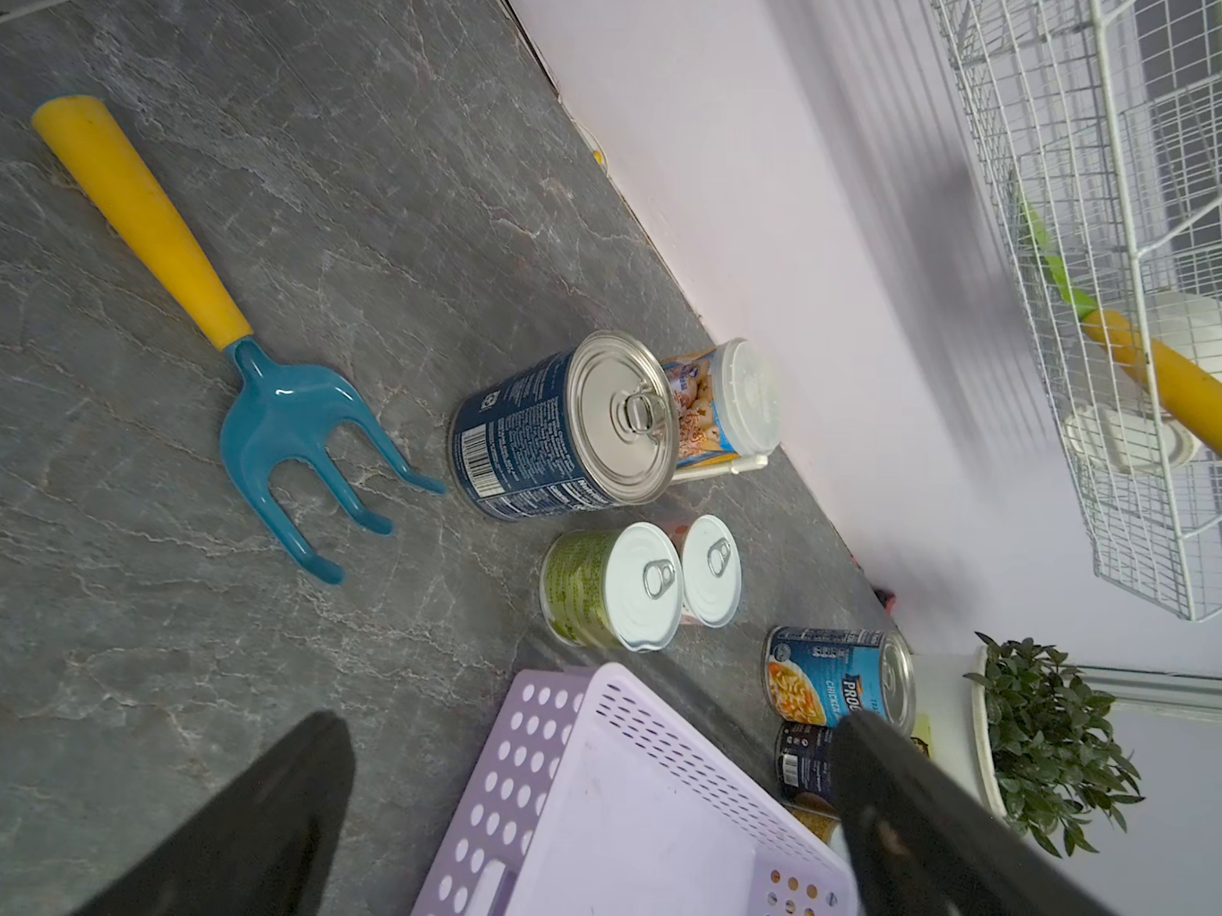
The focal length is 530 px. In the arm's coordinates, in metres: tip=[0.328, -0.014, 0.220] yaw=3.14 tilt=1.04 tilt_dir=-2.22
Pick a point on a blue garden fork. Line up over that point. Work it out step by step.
Blue garden fork: at (281, 433)
Where the gripper would land: (252, 663)
Offset right in the image ≈ -0.005 m (as if seen from straight overhead; perspective puts the point's pixel right of the landing spot)
Offset up in the image ≈ 0.097 m
Image right, in the arm's axes = (cos(yaw), sin(yaw)) = (cos(3.14), sin(3.14)) = (-1.000, 0.002)
Image up, in the arm's axes = (-sin(yaw), cos(yaw)) = (-0.002, -1.000)
Move = offset right × image right + offset up × image up = -0.005 × (-1.000, 0.002) + 0.097 × (-0.002, -1.000) = (0.005, -0.097) m
Goal = tip + move = (0.328, -0.014) + (0.005, -0.097) = (0.333, -0.111) m
Length of the move = √(0.005² + (-0.097)²) = 0.097 m
Lined up already (within 0.02 m)? 0.097 ≥ 0.02, so no
